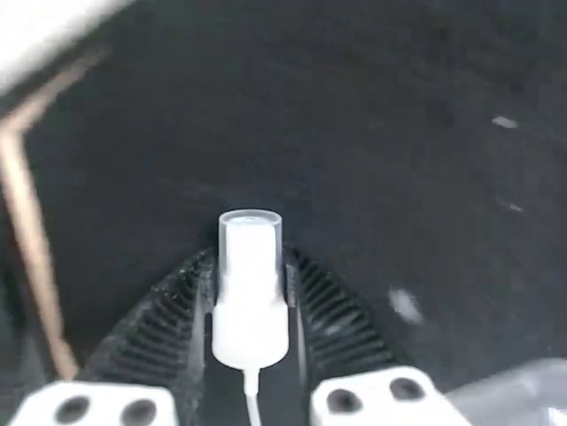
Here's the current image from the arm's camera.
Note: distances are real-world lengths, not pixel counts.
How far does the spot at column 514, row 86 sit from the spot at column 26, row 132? 14 cm
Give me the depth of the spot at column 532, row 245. 13 cm
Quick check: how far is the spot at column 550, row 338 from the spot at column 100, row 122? 16 cm
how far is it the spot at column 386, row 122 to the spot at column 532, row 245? 6 cm
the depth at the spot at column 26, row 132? 12 cm
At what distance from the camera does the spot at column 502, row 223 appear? 13 cm
